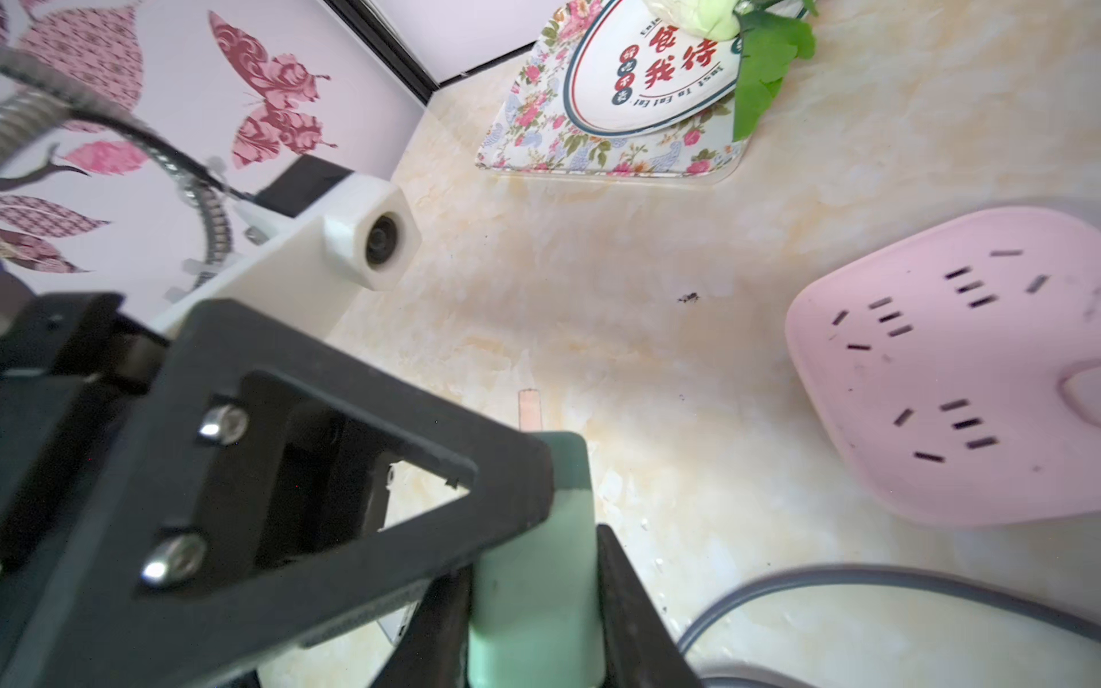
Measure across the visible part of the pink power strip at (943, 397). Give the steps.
Physical span ≈ 10.7 cm
Edge pixels: (943, 224), (943, 525)
Span in pixels = 525 - 224 = 301 px
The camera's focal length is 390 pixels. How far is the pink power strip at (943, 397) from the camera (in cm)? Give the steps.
Distance from the camera = focal length * physical span / span in pixels = 390 * 10.7 / 301 = 13.9 cm
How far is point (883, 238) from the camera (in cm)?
19.0
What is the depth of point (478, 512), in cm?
7.7
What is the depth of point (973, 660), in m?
0.13
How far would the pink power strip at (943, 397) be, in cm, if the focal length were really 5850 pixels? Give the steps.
Distance from the camera = focal length * physical span / span in pixels = 5850 * 10.7 / 301 = 208.0 cm
